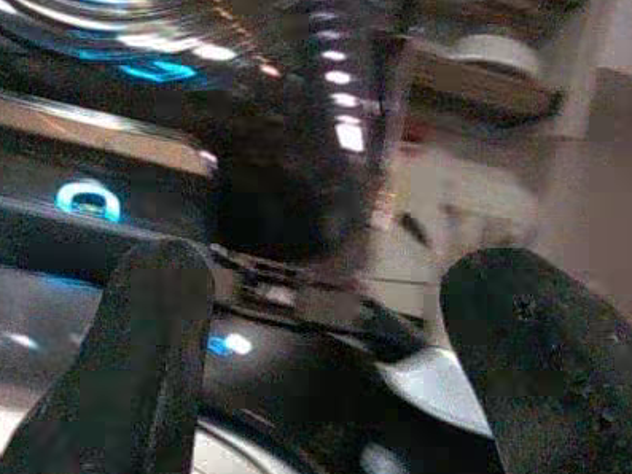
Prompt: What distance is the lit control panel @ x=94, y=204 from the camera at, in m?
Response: Its depth is about 0.441 meters.

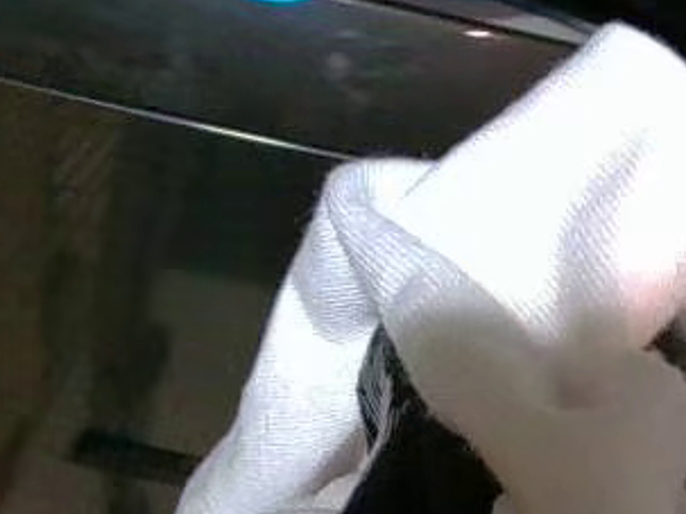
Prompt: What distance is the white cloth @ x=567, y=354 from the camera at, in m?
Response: Its depth is about 0.063 meters.

